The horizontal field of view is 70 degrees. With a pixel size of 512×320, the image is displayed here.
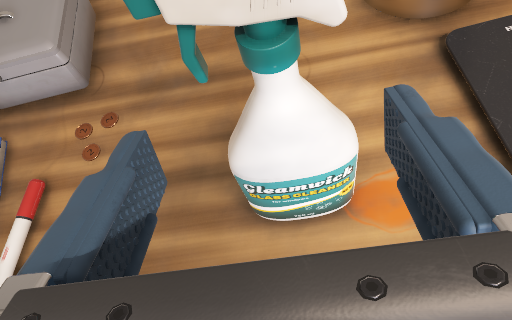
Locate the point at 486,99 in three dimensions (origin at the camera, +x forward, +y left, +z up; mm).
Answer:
(375, -234, 61)

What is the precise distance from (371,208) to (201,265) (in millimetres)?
178

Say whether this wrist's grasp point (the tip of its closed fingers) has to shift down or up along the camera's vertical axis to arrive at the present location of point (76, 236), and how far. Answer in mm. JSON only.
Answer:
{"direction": "down", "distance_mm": 30}

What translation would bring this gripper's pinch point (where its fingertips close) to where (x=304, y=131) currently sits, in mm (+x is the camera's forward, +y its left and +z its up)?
(90, -28, 10)

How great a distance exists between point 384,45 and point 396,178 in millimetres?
180

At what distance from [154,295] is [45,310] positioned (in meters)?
0.021

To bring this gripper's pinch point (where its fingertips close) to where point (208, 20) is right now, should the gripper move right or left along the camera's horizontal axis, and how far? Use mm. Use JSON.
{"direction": "left", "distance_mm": 26}

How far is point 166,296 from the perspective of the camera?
0.215 feet

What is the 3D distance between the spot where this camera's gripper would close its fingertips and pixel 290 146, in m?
0.105

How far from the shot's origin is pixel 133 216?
0.128m

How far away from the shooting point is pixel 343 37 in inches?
18.61

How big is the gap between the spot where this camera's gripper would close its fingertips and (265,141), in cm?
9.8

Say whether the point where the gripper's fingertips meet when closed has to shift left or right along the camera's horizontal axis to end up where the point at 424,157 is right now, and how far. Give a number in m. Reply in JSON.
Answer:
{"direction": "right", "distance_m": 0.042}

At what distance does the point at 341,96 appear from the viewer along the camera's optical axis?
1.415 ft

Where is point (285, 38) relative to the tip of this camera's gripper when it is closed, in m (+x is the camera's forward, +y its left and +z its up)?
(0.028, -0.010, 0.051)

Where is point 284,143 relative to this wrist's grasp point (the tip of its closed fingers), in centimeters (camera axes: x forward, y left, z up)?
(9.9, -1.5, 0.3)

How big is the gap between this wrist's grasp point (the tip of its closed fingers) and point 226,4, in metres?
0.062

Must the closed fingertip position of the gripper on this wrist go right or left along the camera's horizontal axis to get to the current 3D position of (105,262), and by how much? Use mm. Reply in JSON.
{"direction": "left", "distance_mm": 48}

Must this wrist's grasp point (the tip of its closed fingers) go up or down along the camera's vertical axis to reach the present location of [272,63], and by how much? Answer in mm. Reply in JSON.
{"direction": "up", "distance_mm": 41}

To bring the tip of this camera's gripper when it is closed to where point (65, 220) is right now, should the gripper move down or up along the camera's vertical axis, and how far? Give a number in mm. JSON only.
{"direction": "down", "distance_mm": 27}
